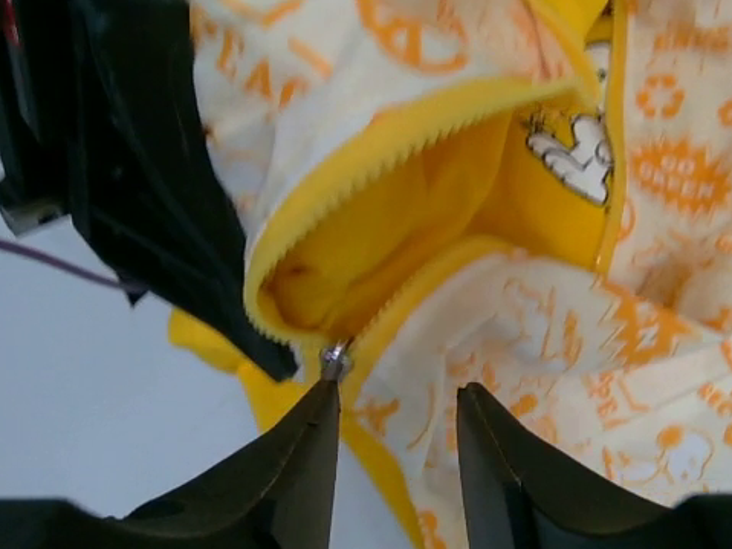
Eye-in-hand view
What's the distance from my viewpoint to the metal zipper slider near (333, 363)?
18.8 centimeters.
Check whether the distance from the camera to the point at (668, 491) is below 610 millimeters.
Yes.
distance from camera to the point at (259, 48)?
13.9 centimeters.
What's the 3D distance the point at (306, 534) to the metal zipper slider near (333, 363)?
9.3 centimeters.
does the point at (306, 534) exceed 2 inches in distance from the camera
Yes.
